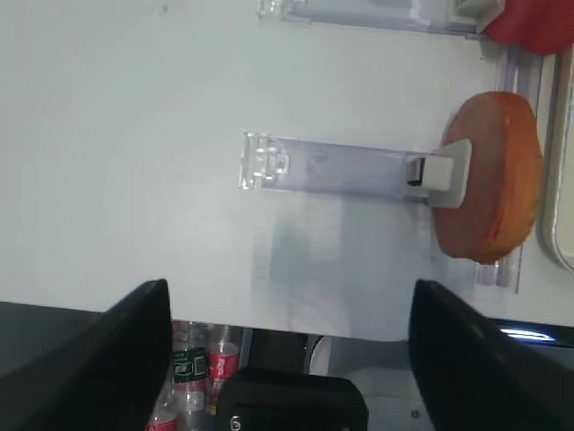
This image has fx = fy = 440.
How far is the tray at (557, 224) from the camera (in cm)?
28.9
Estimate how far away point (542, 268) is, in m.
0.297
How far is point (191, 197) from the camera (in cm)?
29.3
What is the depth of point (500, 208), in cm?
20.1
